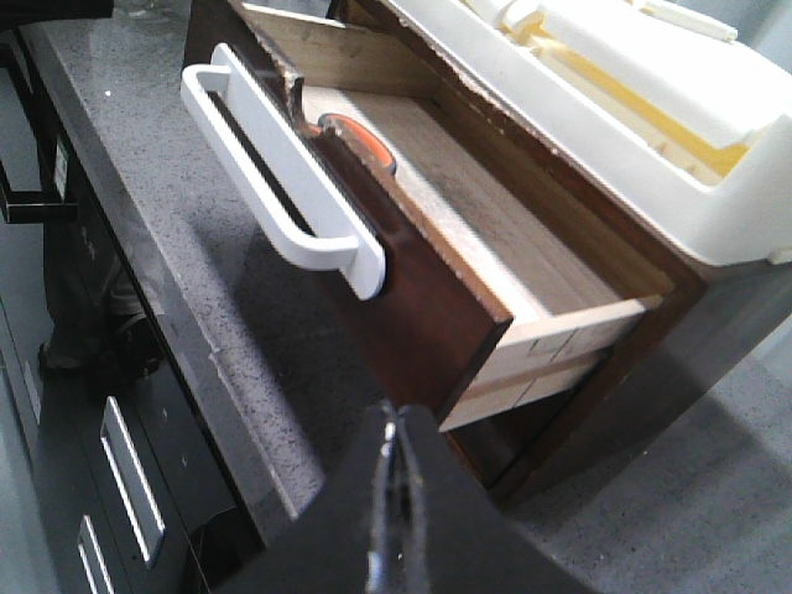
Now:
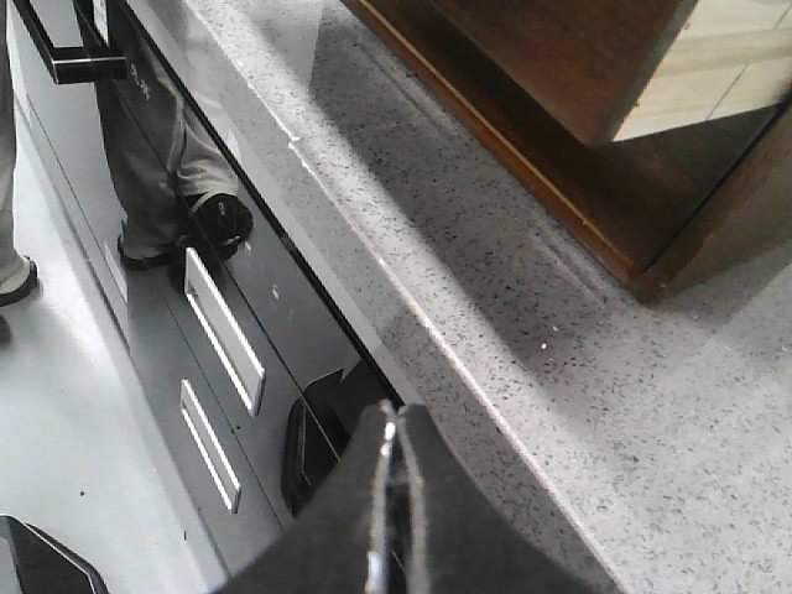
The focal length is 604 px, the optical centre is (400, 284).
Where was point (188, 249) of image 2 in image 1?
[109, 397]
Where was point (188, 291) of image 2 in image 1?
[103, 434]
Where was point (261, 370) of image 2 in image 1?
[162, 527]
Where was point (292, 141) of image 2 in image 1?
[213, 352]
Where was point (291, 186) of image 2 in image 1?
[207, 388]
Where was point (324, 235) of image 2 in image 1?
[230, 437]
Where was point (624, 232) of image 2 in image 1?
[476, 452]
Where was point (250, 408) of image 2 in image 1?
[147, 561]
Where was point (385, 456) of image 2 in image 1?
on the gripper
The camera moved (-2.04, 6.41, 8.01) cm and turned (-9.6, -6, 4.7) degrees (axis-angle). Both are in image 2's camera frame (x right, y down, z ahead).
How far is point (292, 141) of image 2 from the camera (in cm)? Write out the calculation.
Same point in image 1: (213, 352)
Lens distortion: small
Corrected for the turn = (213, 352) rotated by (9.6, 6, -4.7) degrees = (283, 262)
Parallax in y = 262 - 141 = 121 px
Pixels from centre = 262 - 284 = -22 px
Depth = (focal length * move down - pixels from centre * move ahead) / parallax = (604 * 6.41 - (-22) * 8.01) / 121 = (3871.64 - (-176.22)) / 121 = 4047.86 / 121 = 33.5 cm
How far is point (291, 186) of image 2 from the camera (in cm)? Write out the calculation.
Same point in image 1: (207, 388)
Lens distortion: small
Corrected for the turn = (207, 388) rotated by (9.6, 6, -4.7) degrees = (282, 297)
Parallax in y = 297 - 186 = 111 px
Pixels from centre = 297 - 284 = 13 px
Depth = (focal length * move down - pixels from centre * move ahead) / parallax = (604 * 6.41 - 13 * 8.01) / 111 = (3871.64 - 104.13) / 111 = 3767.51 / 111 = 33.9 cm
